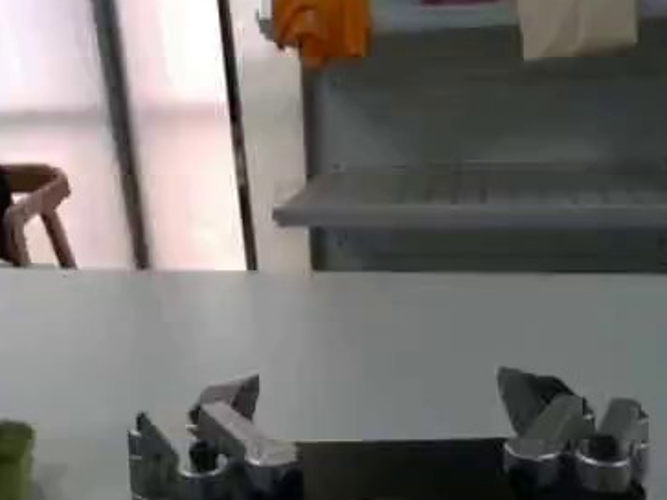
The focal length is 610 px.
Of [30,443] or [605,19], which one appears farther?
[605,19]

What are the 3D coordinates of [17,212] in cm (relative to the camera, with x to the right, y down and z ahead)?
(-77.0, -9.1, 152.8)

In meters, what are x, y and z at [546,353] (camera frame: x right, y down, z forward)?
(0.162, 0.079, 0.452)

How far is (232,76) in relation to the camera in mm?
1087

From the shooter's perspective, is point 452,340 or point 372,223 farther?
point 372,223

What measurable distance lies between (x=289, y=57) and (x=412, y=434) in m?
1.384

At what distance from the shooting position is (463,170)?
142.6 centimetres

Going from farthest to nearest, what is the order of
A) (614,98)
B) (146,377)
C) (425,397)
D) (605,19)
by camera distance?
(614,98) → (605,19) → (146,377) → (425,397)

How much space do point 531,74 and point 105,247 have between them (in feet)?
4.861

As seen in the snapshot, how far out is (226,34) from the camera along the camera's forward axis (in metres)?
1.065

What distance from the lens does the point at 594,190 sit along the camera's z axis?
1.198m

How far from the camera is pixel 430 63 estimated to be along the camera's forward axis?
4.715ft

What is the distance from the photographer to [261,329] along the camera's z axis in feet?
1.758

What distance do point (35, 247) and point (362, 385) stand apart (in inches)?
78.35

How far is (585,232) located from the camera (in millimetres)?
1432

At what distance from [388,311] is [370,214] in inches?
25.53

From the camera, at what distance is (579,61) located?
4.444 ft

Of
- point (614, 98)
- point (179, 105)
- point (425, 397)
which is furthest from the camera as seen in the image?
point (179, 105)

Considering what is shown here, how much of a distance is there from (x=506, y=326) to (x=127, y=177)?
1.704 m

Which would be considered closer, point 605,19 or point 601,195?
point 605,19

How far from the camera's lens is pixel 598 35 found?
1011mm

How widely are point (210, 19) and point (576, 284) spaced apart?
1.502 metres

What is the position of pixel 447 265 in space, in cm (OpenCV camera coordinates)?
(29.2, 4.0, 153.9)
